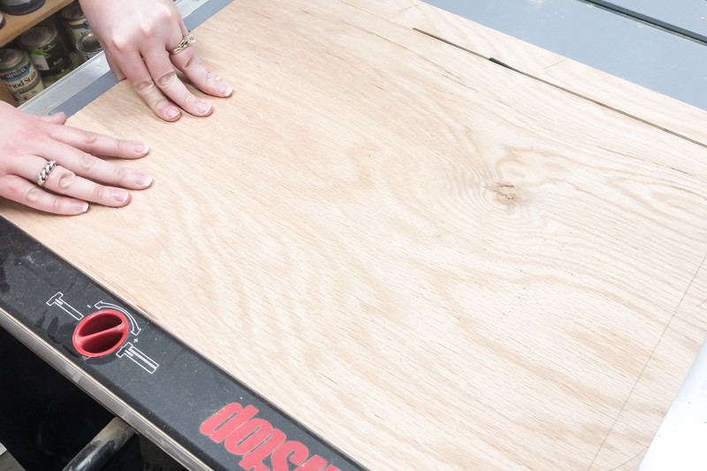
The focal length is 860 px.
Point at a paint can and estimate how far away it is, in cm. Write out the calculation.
Pixel: (47, 52)
Edges: (32, 27), (61, 77)
Size in the image = sqrt((61 - 32)^2 + (77 - 27)^2) = 58 px
True size ≈ 8.6 cm
Distance from the camera = focal length * true size / size in the image = 860 * 8.6 / 58 = 127.5 cm
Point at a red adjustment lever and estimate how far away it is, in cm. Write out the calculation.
Pixel: (101, 333)
Edges: (74, 347), (126, 319)
Size in the image = sqrt((126 - 74)^2 + (347 - 319)^2) = 59 px
True size ≈ 4.6 cm
Distance from the camera = focal length * true size / size in the image = 860 * 4.6 / 59 = 67.1 cm
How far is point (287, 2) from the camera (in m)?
0.880
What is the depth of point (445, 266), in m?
0.688
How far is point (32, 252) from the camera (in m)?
0.698
